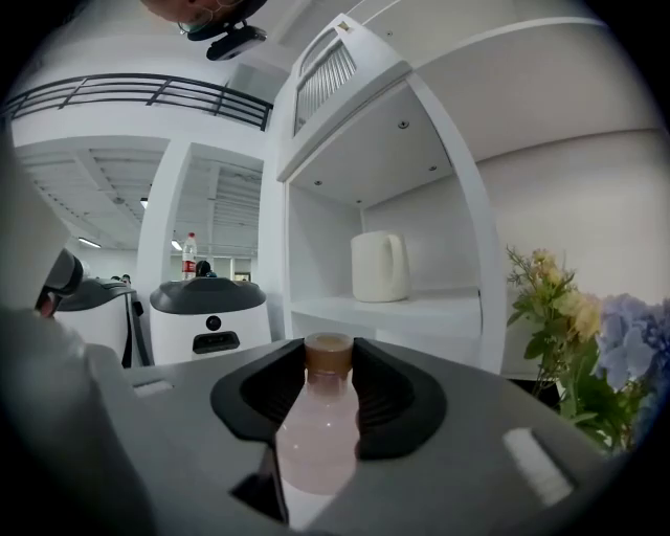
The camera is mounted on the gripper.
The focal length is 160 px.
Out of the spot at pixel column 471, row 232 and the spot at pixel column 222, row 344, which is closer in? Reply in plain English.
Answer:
The spot at pixel column 471, row 232, it seems.
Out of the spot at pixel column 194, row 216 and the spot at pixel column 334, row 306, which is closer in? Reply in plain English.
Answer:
The spot at pixel column 334, row 306, it seems.
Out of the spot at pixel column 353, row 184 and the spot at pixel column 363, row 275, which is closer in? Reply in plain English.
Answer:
The spot at pixel column 363, row 275, it seems.
